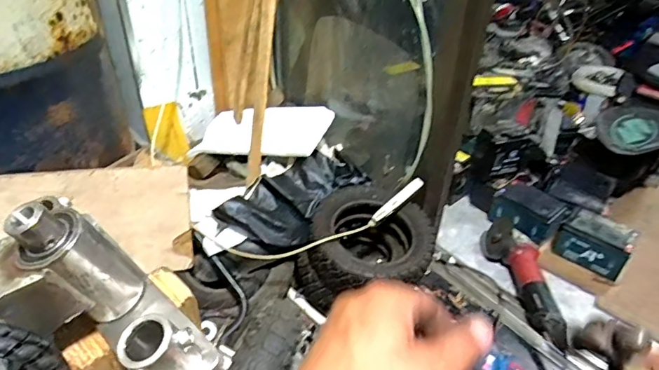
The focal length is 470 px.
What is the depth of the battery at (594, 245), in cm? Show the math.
Edges: (561, 225), (629, 259)
True size ≈ 18.6 cm
Apparent size = √((629 - 561)² + (259 - 225)²) = 76 px
Depth = focal length · true size / apparent size = 470 · 18.6 / 76 = 115.0 cm
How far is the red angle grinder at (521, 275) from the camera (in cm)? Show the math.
Edges: (489, 227), (568, 346)
True size ≈ 31.9 cm
Apparent size = √((568 - 489)² + (346 - 227)²) = 143 px
Depth = focal length · true size / apparent size = 470 · 31.9 / 143 = 104.8 cm
